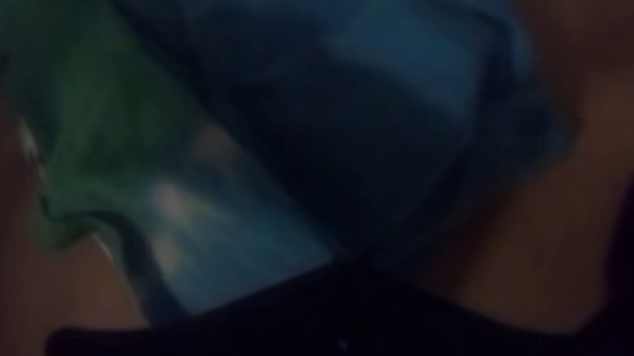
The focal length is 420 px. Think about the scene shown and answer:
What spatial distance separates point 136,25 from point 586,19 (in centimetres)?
28.0

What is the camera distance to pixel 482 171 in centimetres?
18.1

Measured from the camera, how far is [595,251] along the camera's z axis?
0.192 metres

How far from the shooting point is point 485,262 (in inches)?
8.07

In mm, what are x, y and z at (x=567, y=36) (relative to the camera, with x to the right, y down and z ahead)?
(152, -87, 215)

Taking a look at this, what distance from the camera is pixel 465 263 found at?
0.680 ft

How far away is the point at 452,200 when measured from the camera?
0.603 ft

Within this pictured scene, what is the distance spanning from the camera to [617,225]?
7.54 inches

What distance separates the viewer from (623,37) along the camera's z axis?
0.679 feet

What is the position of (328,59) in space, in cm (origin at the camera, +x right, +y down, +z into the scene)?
(0.5, -5.9, 20.5)

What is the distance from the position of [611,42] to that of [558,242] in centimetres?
13.3

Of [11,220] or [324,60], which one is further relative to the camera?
[11,220]

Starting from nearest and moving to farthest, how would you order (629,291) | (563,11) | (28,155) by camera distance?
1. (629,291)
2. (563,11)
3. (28,155)

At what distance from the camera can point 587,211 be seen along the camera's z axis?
19.7 centimetres

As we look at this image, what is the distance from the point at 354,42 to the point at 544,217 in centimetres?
13.6

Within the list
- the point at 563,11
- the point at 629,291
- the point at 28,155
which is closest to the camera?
the point at 629,291

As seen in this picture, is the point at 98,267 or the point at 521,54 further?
the point at 98,267

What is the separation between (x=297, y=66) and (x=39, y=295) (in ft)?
0.823

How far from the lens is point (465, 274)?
0.206 metres

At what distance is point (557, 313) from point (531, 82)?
0.403ft

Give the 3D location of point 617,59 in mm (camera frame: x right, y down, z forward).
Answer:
(185, -73, 206)

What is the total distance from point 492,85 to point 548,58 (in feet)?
0.239

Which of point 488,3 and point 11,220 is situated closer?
point 488,3
